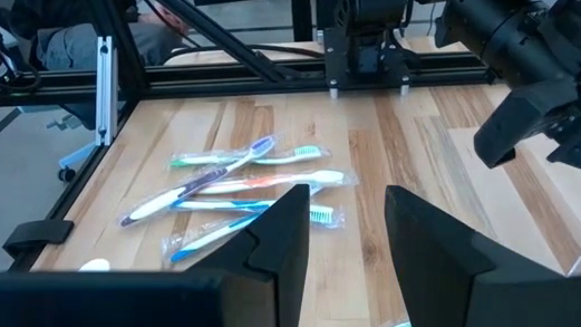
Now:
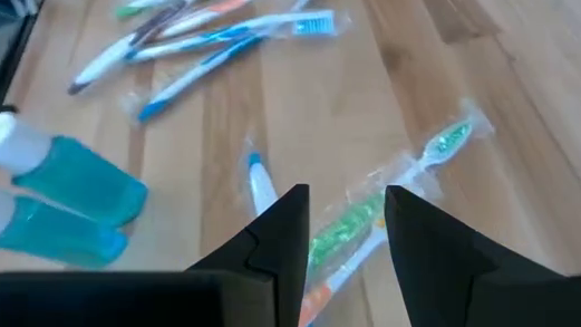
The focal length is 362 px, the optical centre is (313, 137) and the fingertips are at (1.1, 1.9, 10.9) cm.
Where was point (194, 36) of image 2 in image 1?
[227, 201]
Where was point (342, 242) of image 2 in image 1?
out of view
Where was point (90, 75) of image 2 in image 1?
[142, 214]
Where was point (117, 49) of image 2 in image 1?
[168, 197]
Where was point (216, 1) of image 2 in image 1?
[249, 176]
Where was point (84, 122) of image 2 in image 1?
[126, 250]
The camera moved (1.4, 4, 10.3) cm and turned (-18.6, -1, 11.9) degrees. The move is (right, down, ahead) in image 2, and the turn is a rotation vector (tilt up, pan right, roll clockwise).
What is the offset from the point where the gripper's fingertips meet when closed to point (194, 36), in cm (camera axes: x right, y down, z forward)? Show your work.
Match in image 1: (227, 201)
Lens distortion: small
Corrected for the turn = (227, 201) rotated by (18.6, 1, -11.9) degrees = (237, 99)
Disparity in y = 99 − 36 = 63 px
Pixels from centre = 99 − 137 = -38 px
Depth = (focal length × move down − pixels from centre × move ahead) / disparity = (362 × 4 − (-38) × 10.3) / 63 = (1448 − (-391.4)) / 63 = 1839.4 / 63 = 29.2 cm
Right of the camera = (x − centre x) × depth / focal length = (194 − 313) × 29.2 / 362 = -9.6 cm
Down from the camera = (y − centre y) × depth / focal length = (36 − 137) × 29.2 / 362 = -8.1 cm
Offset = (right, down, depth) − fingertips = (-9.6, -8.1, 29.2) − (1.1, 1.9, 10.9) = (-10.7, -10.0, 18.3) cm
Would the fingertips close on that exact spot? no
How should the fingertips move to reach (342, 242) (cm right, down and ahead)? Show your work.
Match in image 1: out of view, so can't triangulate
Depth ≈ 19.5 cm
Right of the camera = (x − centre x) × depth / focal length = (342 − 313) × 19.5 / 362 = 1.6 cm
Down from the camera = (y − centre y) × depth / focal length = (242 − 137) × 19.5 / 362 = 5.7 cm
Offset = (right, down, depth) − fingertips = (1.6, 5.7, 19.5) − (1.1, 1.9, 10.9) = (0.5, 3.8, 8.6) cm
Would the fingertips close on that exact spot? no
